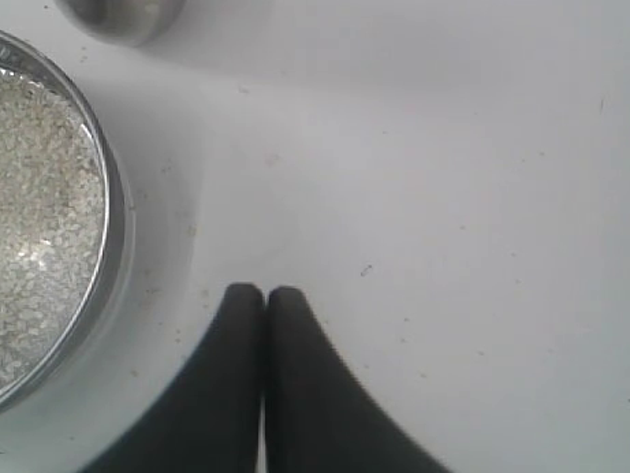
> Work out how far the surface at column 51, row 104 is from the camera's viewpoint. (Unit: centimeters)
The surface at column 51, row 104 sits about 39.2 centimeters away.
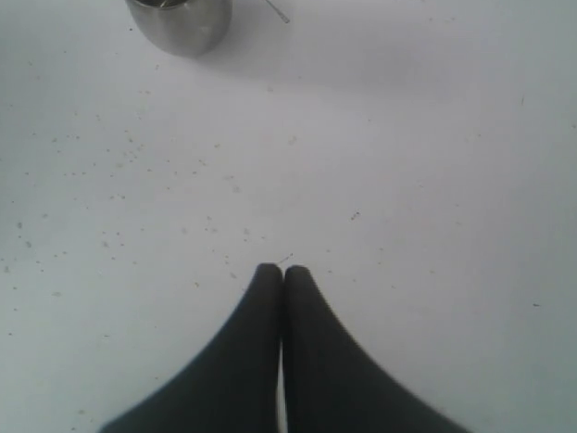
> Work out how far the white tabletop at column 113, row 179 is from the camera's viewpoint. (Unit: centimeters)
The white tabletop at column 113, row 179 sits about 38.1 centimeters away.
